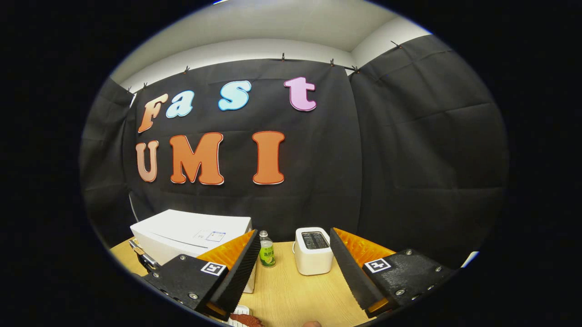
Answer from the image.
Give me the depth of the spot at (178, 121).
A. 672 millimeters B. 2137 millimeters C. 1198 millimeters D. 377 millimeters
A.
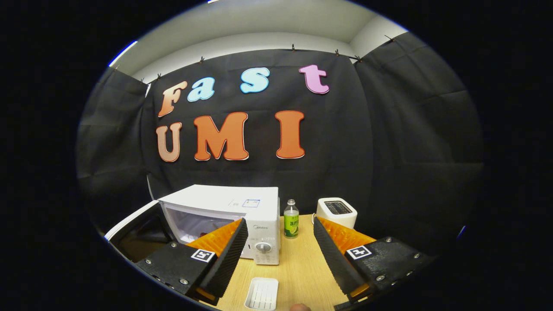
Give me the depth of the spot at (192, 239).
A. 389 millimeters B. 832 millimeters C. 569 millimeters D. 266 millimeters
A.
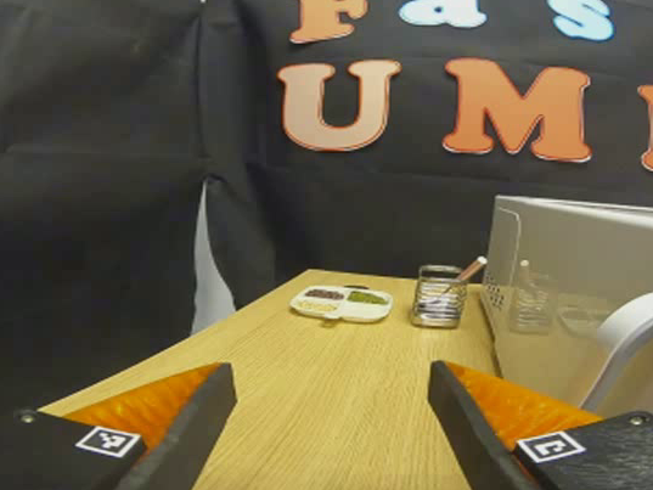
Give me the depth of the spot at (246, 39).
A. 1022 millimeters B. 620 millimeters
A.
